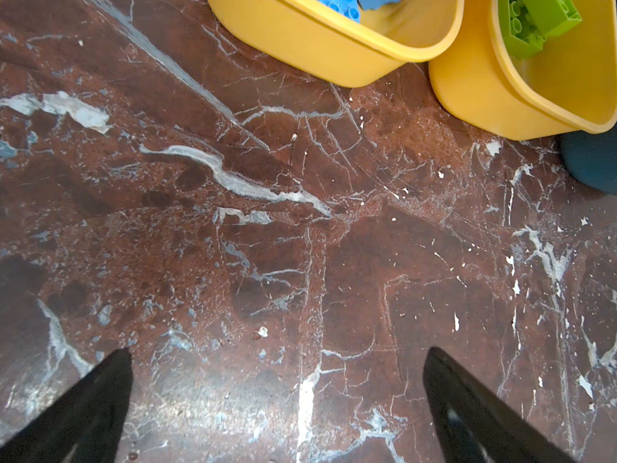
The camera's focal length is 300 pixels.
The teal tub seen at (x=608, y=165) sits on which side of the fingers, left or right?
Right for the teal tub seen at (x=608, y=165).
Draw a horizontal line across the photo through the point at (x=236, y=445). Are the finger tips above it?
Yes.
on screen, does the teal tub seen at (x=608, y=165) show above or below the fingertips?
In the photo, the teal tub seen at (x=608, y=165) is above the fingertips.
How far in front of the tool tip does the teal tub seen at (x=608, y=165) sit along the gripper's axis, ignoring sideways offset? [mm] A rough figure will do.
Looks like 203 mm.
